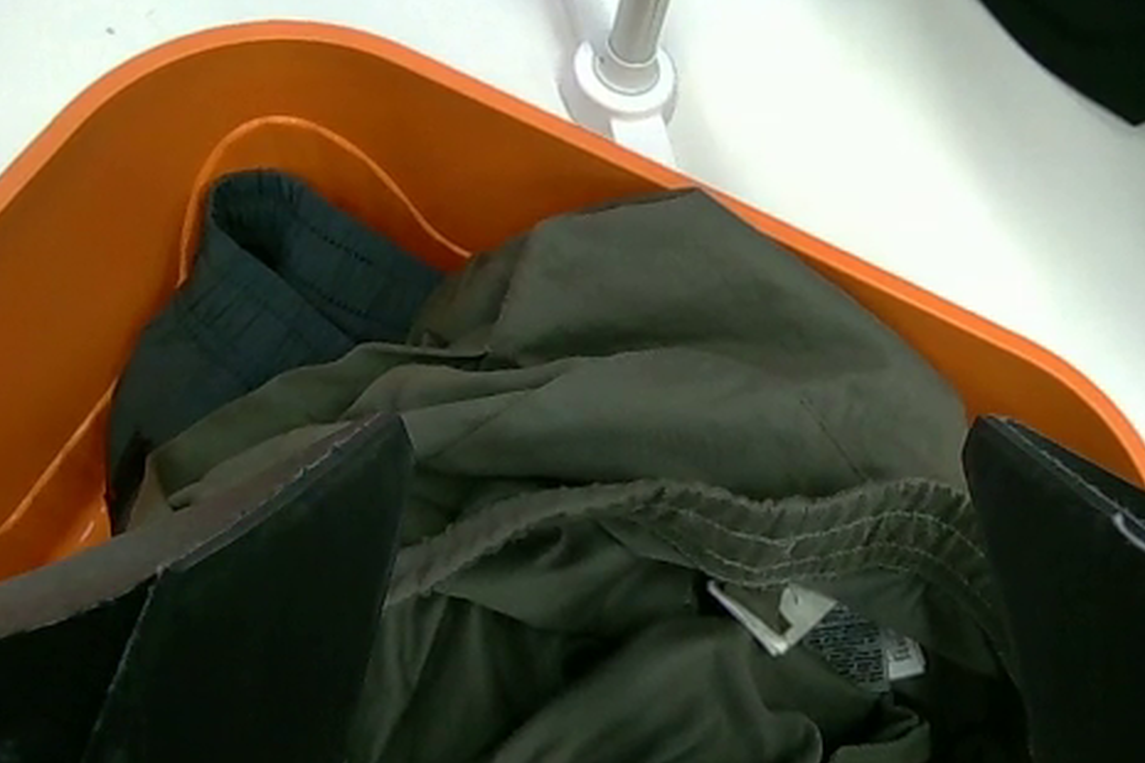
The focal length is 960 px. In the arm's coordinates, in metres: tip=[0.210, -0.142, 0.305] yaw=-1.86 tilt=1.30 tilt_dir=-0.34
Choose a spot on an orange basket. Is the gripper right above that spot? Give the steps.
Orange basket: pixel (62, 237)
Spot straight below the gripper: (593, 606)
Gap right in the picture ~ -0.176 m
Gap up in the picture ~ 0.102 m
Picture right, in the arm's axes = (cos(yaw), sin(yaw)) = (cos(-1.86), sin(-1.86)) = (-0.285, -0.958)
Picture up, in the arm's axes = (-sin(yaw), cos(yaw)) = (0.958, -0.285)
Move = gap right * picture right + gap up * picture up = -0.176 * (-0.285, -0.958) + 0.102 * (0.958, -0.285) = (0.148, 0.140) m
Goal = tip + move = (0.210, -0.142) + (0.148, 0.140) = (0.358, -0.002) m
Length of the move = sqrt(0.148**2 + 0.140**2) = 0.204 m
Lined up (within 0.02 m)? 0.204 >= 0.02, so no
